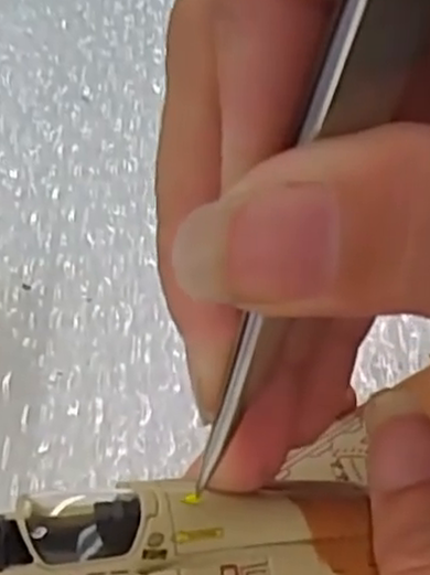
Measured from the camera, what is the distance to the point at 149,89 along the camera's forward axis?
0.28 meters

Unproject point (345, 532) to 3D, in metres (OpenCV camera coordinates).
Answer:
(0.020, 0.037, 0.118)

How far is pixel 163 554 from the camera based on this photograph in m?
0.11

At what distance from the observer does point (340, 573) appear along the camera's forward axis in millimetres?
115

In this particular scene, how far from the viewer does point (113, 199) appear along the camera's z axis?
243 millimetres

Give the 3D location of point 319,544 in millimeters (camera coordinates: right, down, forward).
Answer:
(16, 39, 116)

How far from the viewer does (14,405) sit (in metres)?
0.19

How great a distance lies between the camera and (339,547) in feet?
0.38

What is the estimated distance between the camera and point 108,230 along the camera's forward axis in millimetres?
233

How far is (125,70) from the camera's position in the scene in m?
0.29

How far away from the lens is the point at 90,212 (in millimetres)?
240

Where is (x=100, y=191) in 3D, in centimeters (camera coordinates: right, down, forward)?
(-3.4, -2.7, 24.6)
